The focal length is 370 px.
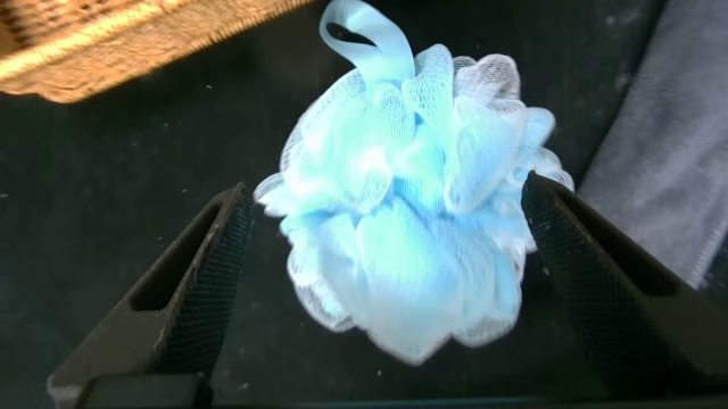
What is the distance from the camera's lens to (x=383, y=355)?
260 mm

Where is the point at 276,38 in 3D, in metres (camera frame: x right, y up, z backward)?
(-0.049, 0.101, -0.223)

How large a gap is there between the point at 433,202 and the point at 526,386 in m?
0.193

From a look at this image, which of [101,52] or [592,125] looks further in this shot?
[592,125]

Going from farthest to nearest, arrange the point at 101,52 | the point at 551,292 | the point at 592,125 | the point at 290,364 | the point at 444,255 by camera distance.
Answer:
the point at 290,364 > the point at 551,292 > the point at 592,125 > the point at 101,52 > the point at 444,255

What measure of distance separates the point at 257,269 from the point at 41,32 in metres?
0.198

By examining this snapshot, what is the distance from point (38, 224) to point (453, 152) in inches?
11.37

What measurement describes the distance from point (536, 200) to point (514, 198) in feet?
0.139

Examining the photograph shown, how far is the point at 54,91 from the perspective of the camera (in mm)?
215

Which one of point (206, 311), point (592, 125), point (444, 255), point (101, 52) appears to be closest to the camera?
point (206, 311)

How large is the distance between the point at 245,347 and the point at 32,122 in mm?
210

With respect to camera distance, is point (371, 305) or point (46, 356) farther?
point (46, 356)

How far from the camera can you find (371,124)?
145 mm

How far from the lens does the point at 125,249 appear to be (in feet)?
0.841

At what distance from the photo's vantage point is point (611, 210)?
0.213m

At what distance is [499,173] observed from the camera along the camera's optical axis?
141 mm

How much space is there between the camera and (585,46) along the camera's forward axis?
214mm

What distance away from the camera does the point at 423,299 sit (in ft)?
0.510

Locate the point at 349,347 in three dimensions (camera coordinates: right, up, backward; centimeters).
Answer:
(-0.5, -10.2, -26.1)

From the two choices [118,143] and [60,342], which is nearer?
[118,143]

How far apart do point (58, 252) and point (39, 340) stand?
75mm

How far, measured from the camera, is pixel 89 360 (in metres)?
0.063

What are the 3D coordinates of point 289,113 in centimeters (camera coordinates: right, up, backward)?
(-4.3, 5.7, -23.2)
